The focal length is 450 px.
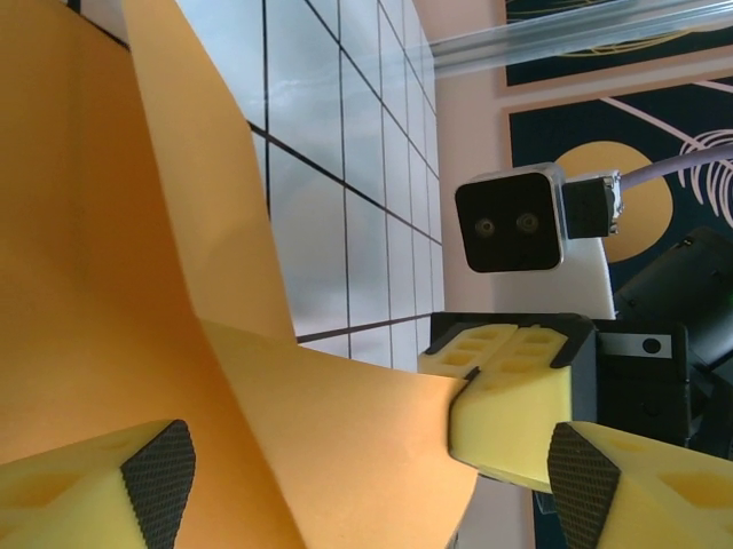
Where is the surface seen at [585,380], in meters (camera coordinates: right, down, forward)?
(0.070, 0.033, 0.143)

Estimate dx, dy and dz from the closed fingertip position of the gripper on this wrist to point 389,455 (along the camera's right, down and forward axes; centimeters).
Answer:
(0.5, 0.8, 1.2)

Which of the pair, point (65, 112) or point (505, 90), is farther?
point (505, 90)

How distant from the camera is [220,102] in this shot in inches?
7.27

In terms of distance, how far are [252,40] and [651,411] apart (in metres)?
0.229

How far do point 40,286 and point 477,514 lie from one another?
0.709 meters

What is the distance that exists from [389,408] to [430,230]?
1.692ft

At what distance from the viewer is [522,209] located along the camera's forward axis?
0.184 meters

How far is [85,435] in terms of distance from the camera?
12.0 centimetres

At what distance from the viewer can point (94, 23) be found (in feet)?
0.426

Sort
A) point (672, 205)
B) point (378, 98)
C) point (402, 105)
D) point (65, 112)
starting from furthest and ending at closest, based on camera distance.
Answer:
1. point (672, 205)
2. point (402, 105)
3. point (378, 98)
4. point (65, 112)

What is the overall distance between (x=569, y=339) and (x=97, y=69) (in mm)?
168

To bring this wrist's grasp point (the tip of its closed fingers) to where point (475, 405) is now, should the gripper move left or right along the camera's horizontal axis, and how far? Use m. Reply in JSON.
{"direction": "right", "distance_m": 0.029}

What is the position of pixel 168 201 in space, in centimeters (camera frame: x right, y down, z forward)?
(-6.7, -2.6, 15.4)

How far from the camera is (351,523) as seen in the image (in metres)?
0.101

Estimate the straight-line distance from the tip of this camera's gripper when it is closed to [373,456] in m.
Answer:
0.011

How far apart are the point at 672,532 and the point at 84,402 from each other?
131mm

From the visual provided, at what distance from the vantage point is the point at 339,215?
302mm

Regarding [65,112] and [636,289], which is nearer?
[65,112]

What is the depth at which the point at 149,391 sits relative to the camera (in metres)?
0.142

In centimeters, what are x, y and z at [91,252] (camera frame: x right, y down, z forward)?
(-7.6, -0.7, 12.5)

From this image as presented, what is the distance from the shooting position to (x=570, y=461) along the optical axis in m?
0.086

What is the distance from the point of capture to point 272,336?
0.694ft

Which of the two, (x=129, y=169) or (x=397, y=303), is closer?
(x=129, y=169)

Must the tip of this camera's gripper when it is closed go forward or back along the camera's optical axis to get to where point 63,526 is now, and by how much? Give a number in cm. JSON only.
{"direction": "back", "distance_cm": 3.6}

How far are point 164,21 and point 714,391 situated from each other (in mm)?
290

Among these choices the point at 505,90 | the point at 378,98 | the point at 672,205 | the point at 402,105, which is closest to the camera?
the point at 378,98
